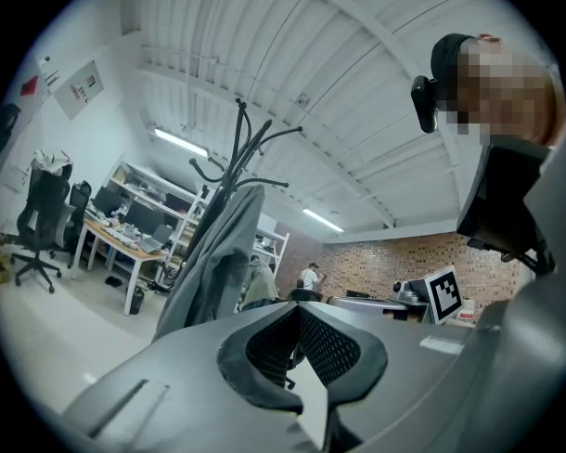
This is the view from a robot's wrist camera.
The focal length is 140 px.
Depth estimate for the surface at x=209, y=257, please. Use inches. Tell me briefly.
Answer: 9.3 in from the camera.
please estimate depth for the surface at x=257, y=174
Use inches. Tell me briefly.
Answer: I'd estimate 113.7 in.
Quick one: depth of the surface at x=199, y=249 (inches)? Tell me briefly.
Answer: It's about 11.5 in away.
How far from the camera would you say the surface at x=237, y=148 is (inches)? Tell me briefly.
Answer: Roughly 14.9 in.
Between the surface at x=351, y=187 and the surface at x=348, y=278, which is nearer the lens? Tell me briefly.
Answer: It's the surface at x=351, y=187.
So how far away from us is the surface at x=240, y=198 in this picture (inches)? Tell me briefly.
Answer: Roughly 13.7 in from the viewpoint.
